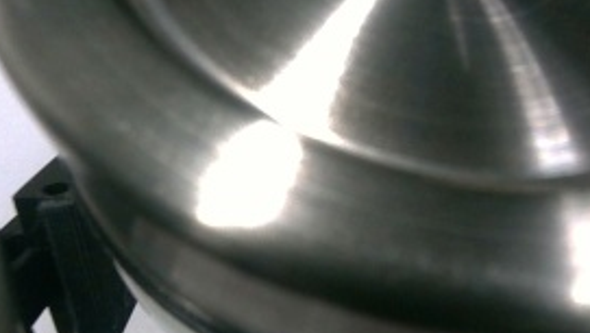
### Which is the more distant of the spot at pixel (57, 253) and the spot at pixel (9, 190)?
The spot at pixel (9, 190)

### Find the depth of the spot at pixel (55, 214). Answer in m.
Around 0.079 m

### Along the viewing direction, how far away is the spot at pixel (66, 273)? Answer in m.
Around 0.082 m

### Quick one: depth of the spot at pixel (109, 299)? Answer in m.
Around 0.087 m

